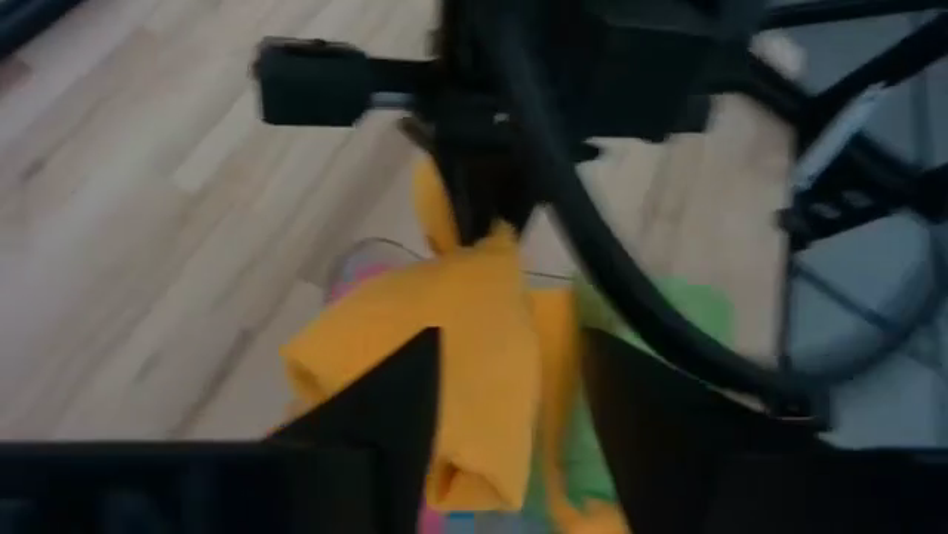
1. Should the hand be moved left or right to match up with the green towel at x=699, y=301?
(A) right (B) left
A
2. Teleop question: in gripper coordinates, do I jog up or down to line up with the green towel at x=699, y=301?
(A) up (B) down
B
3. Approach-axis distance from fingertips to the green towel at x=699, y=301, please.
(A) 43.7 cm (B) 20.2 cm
B
